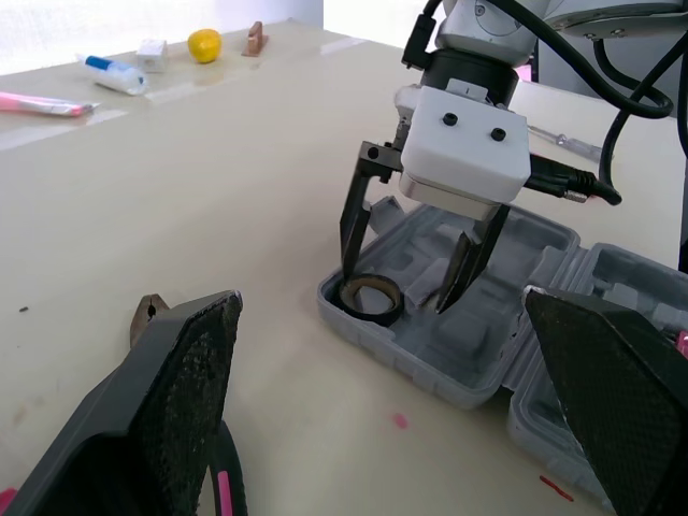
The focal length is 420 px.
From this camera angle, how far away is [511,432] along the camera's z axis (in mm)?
204

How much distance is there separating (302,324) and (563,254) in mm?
198

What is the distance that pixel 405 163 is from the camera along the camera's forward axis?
0.523 ft

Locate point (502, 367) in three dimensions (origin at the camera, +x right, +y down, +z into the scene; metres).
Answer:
(0.081, 0.056, 0.220)

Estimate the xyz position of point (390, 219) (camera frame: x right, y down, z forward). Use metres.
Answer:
(0.034, -0.030, 0.322)

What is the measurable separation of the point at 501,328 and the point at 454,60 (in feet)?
0.504

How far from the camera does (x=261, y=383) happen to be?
221mm

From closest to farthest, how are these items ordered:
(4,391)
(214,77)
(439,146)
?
(439,146), (4,391), (214,77)

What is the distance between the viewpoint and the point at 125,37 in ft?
2.055

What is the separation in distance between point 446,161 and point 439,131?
0.045ft

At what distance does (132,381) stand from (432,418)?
180 mm

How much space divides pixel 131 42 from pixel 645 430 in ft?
2.532

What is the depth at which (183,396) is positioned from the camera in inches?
2.67

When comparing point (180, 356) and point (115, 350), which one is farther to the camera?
point (115, 350)

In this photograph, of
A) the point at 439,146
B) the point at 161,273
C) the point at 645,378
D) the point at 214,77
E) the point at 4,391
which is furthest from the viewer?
the point at 214,77

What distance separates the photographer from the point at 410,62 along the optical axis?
0.219 meters

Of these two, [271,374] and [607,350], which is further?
[271,374]

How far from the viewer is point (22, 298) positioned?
0.253 metres

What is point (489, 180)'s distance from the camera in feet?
0.499

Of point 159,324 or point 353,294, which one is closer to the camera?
point 159,324

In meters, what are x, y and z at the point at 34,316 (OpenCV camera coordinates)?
(-0.181, 0.033, 0.243)

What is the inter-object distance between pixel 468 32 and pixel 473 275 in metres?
0.125

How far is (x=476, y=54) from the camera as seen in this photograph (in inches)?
7.89
